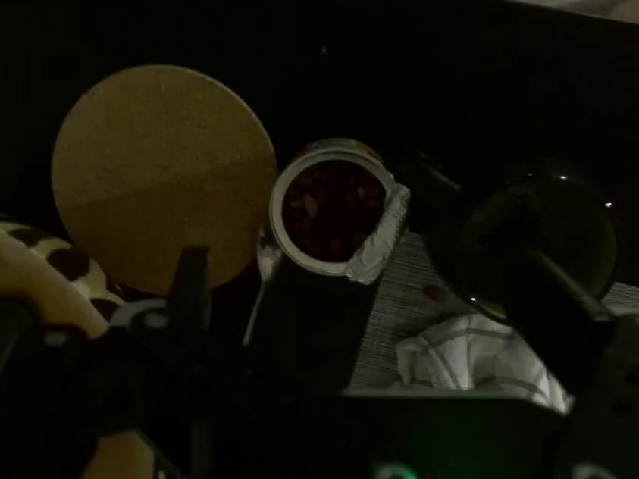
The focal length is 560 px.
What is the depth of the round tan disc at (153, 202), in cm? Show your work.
Real size ≈ 17.9 cm
Edge pixels: (129, 285), (193, 71)
Size in the image = √((193 - 129)² + (285 - 71)²) = 223 px
Distance from the camera = focal length · real size / size in the image = 560 · 17.9 / 223 = 45.0 cm
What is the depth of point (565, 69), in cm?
37.1
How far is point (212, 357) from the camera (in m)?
0.096
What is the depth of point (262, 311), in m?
0.450
